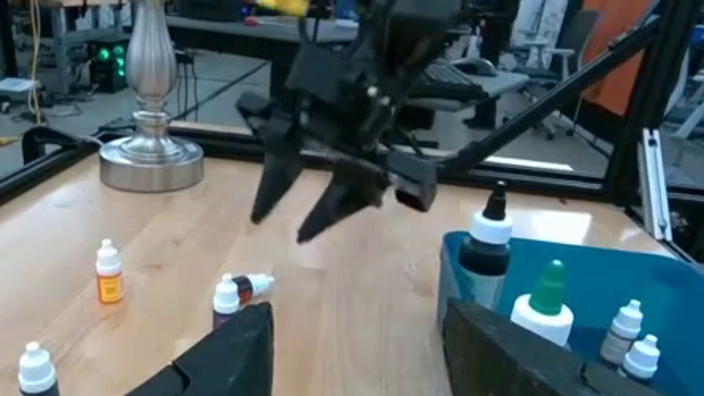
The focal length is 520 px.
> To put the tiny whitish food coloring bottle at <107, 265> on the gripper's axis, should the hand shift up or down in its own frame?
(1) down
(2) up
(1) down
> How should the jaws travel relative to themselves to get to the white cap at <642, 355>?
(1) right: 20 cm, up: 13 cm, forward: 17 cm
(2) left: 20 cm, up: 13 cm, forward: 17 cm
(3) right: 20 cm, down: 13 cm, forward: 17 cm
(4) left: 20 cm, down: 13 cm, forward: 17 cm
(3) right: 20 cm, down: 13 cm, forward: 17 cm
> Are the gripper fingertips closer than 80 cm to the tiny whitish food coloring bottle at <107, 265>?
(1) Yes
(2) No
(1) Yes
